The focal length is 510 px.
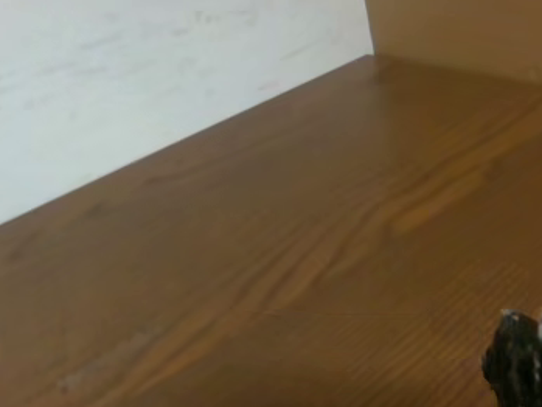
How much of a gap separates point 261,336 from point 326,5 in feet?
1.697

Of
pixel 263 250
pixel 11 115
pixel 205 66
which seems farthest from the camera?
pixel 205 66

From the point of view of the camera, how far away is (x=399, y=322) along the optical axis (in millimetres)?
325

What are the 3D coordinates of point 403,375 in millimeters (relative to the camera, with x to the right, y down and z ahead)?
(73, 96, 293)

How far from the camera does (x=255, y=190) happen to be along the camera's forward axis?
504 mm

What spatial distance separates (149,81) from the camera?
606mm

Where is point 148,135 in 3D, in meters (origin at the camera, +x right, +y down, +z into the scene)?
(-0.157, -0.086, 0.630)

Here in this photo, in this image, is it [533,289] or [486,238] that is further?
[486,238]

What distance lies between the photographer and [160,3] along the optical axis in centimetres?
58.1

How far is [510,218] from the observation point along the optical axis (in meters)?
0.387

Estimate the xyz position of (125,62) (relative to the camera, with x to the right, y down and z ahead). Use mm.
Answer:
(-175, -168, 583)

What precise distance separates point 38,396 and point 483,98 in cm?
51.2

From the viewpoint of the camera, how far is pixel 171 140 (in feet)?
2.129

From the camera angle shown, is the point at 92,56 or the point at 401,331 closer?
the point at 401,331

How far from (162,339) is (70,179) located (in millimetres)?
321

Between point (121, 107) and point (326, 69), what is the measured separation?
0.306 metres

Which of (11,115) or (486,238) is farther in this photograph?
(11,115)

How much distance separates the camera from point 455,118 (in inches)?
21.05

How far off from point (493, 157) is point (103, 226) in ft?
1.234

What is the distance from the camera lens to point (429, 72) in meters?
0.656

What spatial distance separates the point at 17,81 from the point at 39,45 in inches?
1.82

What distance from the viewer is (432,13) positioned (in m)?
0.633

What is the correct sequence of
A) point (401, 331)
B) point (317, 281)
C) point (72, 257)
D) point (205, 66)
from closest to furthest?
point (401, 331) < point (317, 281) < point (72, 257) < point (205, 66)
